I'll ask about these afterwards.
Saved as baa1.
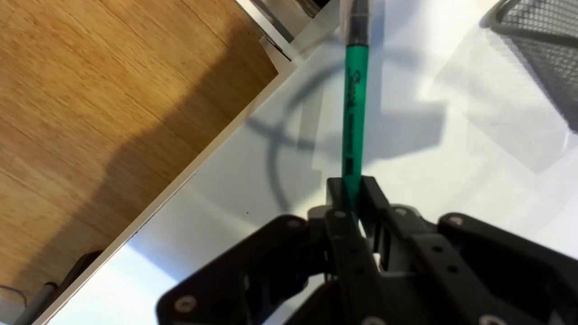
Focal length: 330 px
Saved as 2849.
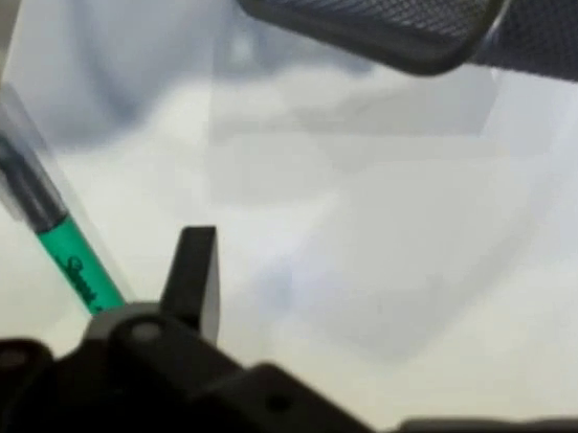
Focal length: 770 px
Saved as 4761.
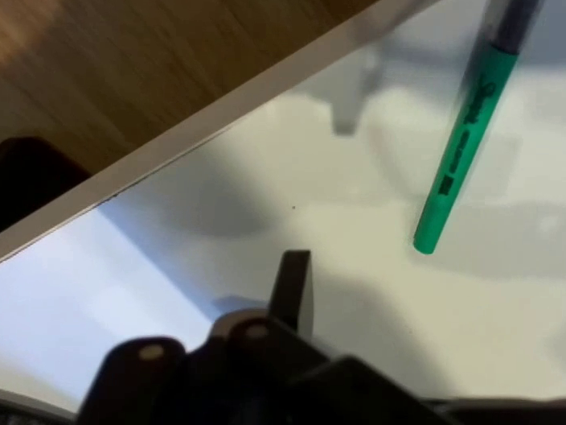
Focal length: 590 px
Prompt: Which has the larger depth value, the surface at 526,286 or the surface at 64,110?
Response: surface at 64,110

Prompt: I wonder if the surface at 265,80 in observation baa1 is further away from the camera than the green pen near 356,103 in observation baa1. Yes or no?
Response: yes

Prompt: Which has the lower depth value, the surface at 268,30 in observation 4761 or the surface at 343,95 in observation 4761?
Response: surface at 343,95 in observation 4761

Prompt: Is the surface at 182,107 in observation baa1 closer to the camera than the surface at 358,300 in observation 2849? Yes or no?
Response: no

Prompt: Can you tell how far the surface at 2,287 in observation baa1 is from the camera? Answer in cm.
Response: 106.2

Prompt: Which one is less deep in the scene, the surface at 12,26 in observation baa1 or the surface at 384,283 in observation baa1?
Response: surface at 384,283 in observation baa1

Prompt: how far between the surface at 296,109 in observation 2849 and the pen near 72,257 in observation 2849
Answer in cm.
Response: 8.5

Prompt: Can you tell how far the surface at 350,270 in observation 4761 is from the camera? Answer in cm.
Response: 26.0

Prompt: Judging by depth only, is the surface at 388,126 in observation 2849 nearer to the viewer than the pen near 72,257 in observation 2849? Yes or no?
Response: no

